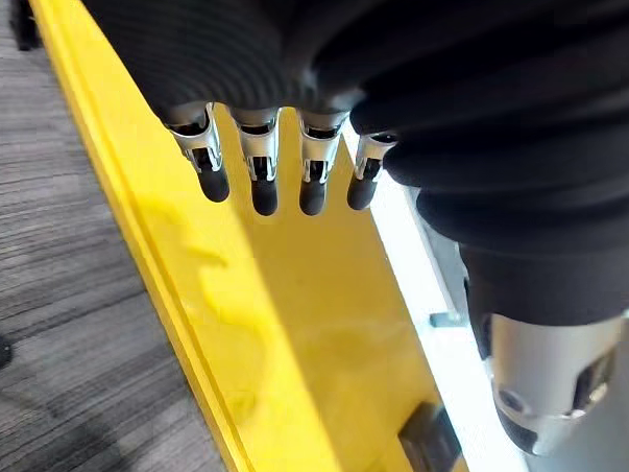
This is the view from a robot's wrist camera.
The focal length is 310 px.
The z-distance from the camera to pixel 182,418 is 21.5 in.
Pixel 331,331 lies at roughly 19.8 in from the camera.
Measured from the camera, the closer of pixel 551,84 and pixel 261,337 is pixel 551,84.
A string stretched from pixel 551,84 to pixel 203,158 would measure 4.7 in.
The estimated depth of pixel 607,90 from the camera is 1.6 in.
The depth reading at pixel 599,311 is 2.4 in.
